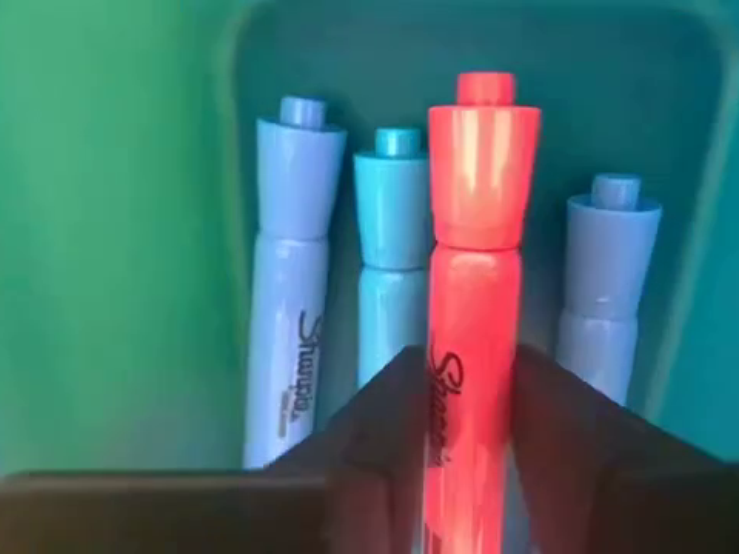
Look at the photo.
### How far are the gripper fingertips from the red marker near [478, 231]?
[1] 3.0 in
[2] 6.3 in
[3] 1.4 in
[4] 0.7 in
[3]

